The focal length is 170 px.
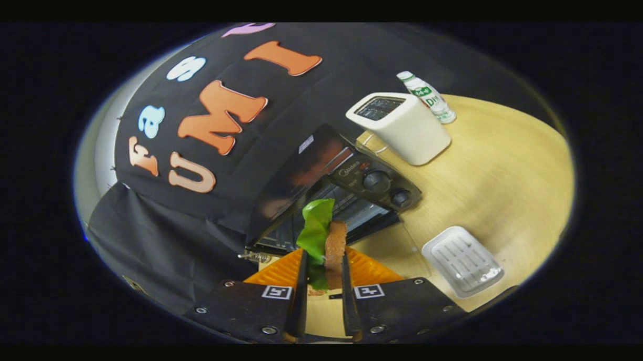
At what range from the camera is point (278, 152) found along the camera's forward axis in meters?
0.726

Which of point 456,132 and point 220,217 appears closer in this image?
point 456,132

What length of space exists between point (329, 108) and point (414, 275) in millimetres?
653

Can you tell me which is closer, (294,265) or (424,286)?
(424,286)

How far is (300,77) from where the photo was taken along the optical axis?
52.6 centimetres

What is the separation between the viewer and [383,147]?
504 millimetres

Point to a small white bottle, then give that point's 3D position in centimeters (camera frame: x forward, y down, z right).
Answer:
(427, 96), at (32.4, -24.9, 26.5)

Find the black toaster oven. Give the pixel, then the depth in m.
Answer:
(351, 183), 0.238 m

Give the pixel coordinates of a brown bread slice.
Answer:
(335, 244)

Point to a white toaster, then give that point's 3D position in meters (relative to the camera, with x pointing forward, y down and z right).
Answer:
(403, 125), at (0.281, -0.120, 0.153)

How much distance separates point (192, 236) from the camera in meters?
0.809

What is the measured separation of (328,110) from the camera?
620 millimetres

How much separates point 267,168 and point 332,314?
0.702 metres

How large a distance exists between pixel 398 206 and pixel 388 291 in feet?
0.774

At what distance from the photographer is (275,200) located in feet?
1.053

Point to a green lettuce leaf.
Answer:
(316, 226)

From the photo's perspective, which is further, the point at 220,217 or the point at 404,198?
the point at 220,217

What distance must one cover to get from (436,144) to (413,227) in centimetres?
21.0

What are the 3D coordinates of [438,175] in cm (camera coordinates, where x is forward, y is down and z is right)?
(29.5, -1.6, 23.8)

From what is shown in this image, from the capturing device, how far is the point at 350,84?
21.73 inches

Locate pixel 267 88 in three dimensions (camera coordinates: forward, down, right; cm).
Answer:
(53.8, -40.4, -20.3)

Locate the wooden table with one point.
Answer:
(509, 173)

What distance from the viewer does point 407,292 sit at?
5.9cm
